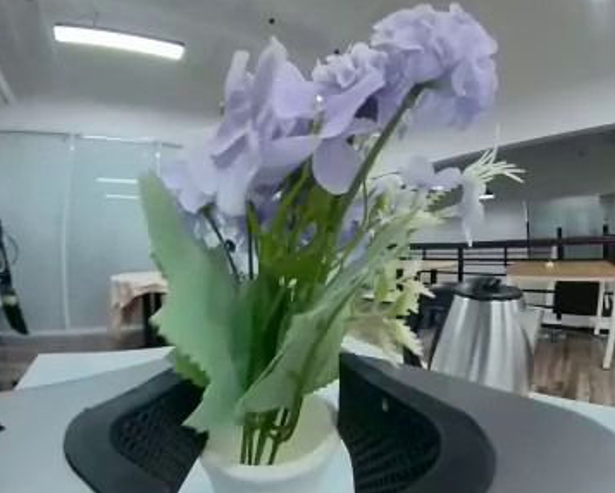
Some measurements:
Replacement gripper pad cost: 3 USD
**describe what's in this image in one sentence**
A white pot of artificial-looking purple flowers with green leaves stands close to the camera between dark gripper parts, with a metal kettle, tables and a railing in the room behind.

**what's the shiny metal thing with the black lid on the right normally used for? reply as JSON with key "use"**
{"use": "boiling and pouring water"}

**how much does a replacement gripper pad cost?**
3 USD

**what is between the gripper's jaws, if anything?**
the white flower pot

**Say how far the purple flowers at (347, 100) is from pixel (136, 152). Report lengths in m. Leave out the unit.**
3.51

